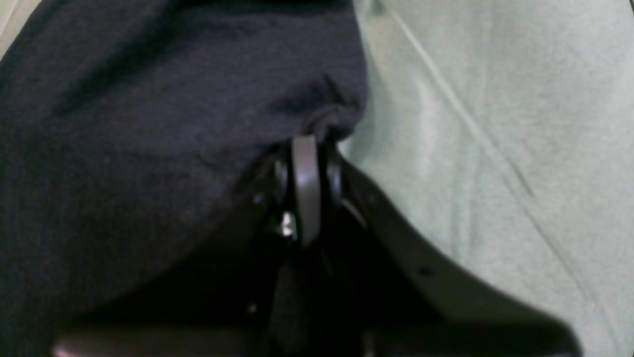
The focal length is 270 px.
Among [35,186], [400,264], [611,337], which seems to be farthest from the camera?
[35,186]

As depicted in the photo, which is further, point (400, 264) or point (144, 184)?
point (144, 184)

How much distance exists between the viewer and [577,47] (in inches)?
4.49

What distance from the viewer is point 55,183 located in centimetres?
13.0

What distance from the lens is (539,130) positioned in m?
0.110

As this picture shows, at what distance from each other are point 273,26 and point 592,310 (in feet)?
0.591

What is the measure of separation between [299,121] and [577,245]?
119 millimetres

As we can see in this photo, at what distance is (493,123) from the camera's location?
113 millimetres

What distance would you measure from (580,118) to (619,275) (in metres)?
0.061

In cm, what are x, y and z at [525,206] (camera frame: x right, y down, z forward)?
(8.2, 1.1, 10.6)

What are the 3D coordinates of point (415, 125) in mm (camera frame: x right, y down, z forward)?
(43, -23, 117)

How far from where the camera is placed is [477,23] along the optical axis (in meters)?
0.122

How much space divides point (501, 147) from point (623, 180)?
0.046 metres

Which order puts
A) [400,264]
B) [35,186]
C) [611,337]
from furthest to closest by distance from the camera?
[35,186]
[611,337]
[400,264]

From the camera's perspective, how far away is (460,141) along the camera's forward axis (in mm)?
113

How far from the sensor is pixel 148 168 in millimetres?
124

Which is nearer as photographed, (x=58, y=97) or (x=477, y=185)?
(x=477, y=185)

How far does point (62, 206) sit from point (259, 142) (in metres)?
0.099

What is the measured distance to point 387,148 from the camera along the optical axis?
0.117 meters

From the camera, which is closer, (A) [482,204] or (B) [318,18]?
(A) [482,204]

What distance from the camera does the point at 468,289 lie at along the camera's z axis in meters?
0.053

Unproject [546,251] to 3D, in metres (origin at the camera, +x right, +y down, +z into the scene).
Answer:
(0.087, 0.028, 0.102)

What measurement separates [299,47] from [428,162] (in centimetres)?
8.2
